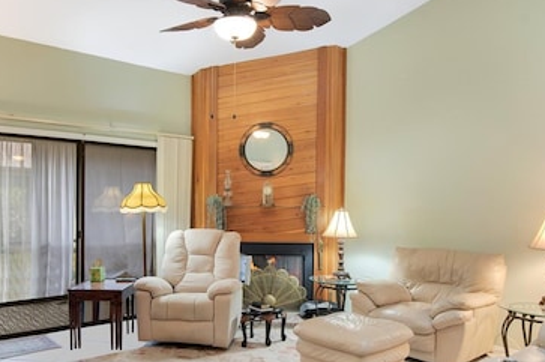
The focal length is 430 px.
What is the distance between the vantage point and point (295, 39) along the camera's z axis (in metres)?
5.12

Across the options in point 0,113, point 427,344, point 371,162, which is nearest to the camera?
point 427,344

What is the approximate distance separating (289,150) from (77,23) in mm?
2693

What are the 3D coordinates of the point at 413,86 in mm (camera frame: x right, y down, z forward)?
(1450, -972, 4792)

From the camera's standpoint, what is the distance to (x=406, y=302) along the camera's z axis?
3.97 metres

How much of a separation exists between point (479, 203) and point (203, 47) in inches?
134

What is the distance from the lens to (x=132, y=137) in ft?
16.9

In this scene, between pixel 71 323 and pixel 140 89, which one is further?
pixel 140 89

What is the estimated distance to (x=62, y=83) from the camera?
4.60 meters

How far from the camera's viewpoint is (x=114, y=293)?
362cm

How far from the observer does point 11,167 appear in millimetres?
4287

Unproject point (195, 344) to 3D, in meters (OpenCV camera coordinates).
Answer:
(-0.71, 1.49, 3.77)

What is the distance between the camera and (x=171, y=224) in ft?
17.7

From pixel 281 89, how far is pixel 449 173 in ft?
7.12

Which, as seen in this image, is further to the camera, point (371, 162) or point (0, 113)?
point (371, 162)

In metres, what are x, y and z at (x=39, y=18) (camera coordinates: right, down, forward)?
(-2.24, -1.55, 4.05)

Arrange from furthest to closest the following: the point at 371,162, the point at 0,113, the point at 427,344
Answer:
the point at 371,162
the point at 0,113
the point at 427,344

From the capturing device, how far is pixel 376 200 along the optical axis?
500 centimetres

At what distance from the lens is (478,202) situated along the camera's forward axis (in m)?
4.23

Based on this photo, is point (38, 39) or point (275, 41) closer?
point (38, 39)

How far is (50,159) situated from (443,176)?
13.6ft

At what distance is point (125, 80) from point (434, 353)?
171 inches

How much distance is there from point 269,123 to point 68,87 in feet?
7.76
